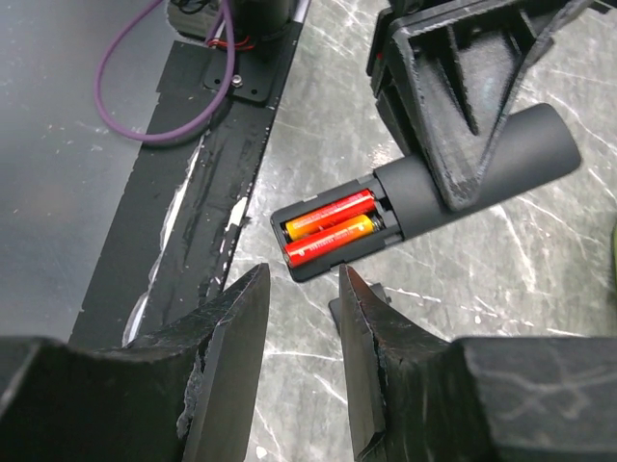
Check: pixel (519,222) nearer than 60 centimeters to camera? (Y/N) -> Y
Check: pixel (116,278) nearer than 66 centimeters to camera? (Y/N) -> Y
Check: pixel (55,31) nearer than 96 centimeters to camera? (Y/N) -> Y
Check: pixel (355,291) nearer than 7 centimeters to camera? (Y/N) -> N
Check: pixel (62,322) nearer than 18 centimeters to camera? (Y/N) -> N
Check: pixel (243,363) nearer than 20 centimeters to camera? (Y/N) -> Y
